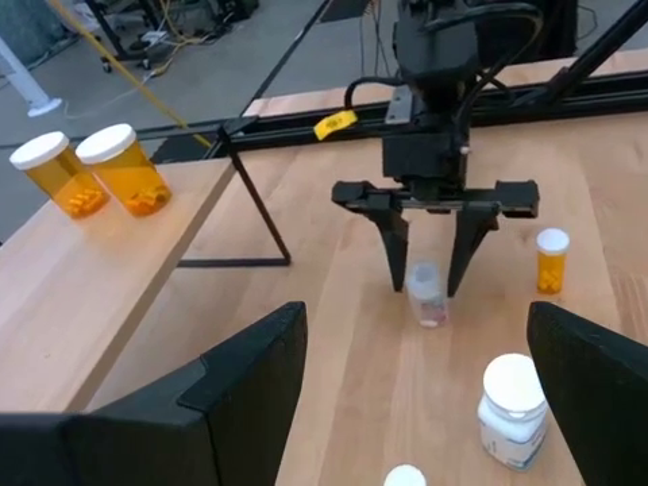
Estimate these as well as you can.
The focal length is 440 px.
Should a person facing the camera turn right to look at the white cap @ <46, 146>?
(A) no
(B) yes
(B) yes
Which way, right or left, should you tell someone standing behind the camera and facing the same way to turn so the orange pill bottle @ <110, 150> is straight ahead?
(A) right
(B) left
(B) left
